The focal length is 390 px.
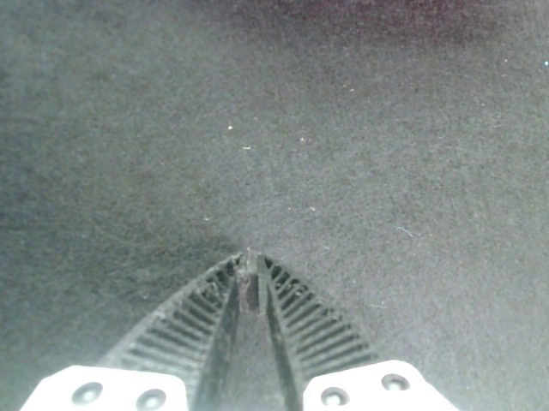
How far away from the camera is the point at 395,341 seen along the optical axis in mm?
148

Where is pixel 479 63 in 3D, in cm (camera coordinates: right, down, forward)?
(8.4, -6.2, 17.0)

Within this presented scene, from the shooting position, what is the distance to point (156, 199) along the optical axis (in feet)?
0.448

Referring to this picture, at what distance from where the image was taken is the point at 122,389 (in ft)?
0.240

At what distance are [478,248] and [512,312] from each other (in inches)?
1.16

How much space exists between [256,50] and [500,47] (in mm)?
110

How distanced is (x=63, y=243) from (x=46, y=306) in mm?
21

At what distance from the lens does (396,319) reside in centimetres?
14.9

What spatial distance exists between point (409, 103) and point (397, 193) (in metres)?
0.038

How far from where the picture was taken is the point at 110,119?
0.448ft

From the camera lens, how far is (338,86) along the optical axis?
0.509 feet

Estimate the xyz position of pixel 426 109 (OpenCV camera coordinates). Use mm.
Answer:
(59, -40, 162)

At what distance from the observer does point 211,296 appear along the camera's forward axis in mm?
105

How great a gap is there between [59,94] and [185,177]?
0.051 metres

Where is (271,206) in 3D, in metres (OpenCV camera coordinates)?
(-0.005, 0.000, 0.144)

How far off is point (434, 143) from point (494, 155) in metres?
0.028

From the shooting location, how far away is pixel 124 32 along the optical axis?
141 mm

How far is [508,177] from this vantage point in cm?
16.6
